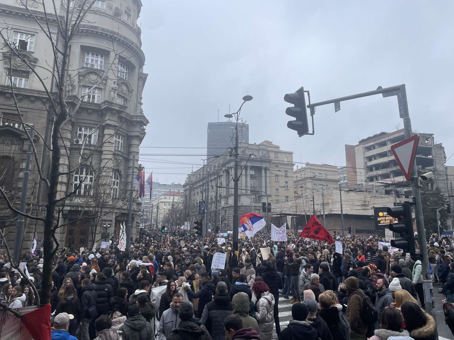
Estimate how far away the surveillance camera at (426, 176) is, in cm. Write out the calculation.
Opposite edges: (419, 177), (433, 173)
Physical size ≈ 29.0 cm
Apparent size = sqrt((433 - 419)^2 + (177 - 173)^2) = 15 px
Focal length ≈ 330 px
Distance = focal length * physical size / apparent size = 330 * 29.0 / 15 = 638.0 cm
